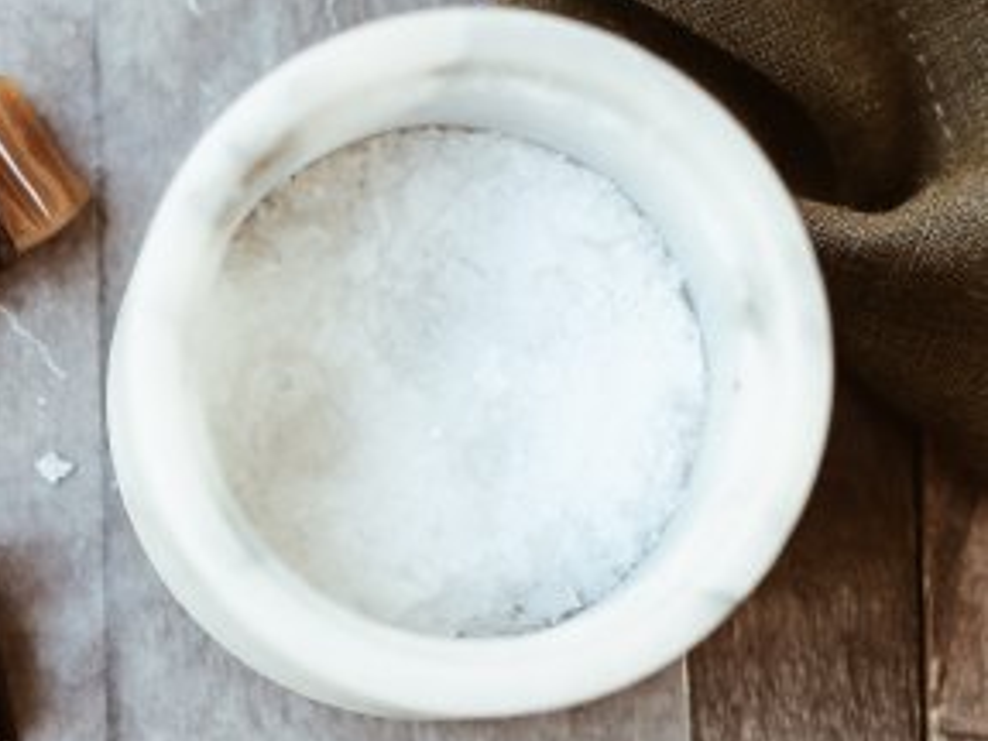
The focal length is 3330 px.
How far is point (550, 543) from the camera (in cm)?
32.8
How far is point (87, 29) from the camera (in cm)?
35.6
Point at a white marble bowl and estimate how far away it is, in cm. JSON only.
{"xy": [708, 248], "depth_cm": 32.1}
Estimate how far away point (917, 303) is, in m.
0.340
